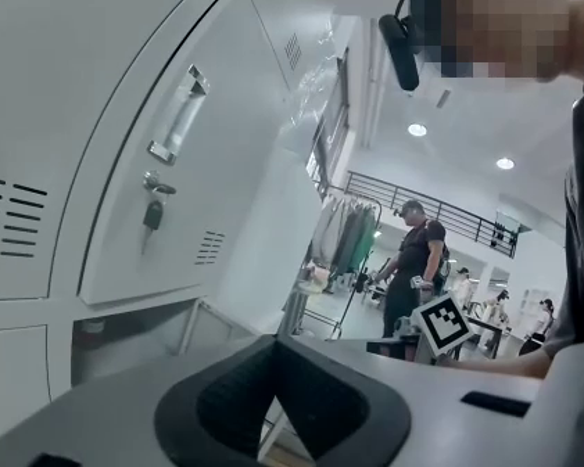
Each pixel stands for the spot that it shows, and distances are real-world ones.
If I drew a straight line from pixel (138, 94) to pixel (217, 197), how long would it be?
18.9 cm

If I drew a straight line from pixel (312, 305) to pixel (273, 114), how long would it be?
286.2 cm

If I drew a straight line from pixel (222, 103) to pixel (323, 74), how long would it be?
72.5 cm

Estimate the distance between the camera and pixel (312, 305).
292.9 cm

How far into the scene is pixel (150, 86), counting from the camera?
15.5 cm

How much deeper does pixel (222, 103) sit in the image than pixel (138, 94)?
10.1 cm

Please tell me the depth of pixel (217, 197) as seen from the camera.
31.8 cm

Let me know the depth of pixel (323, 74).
74.1 cm

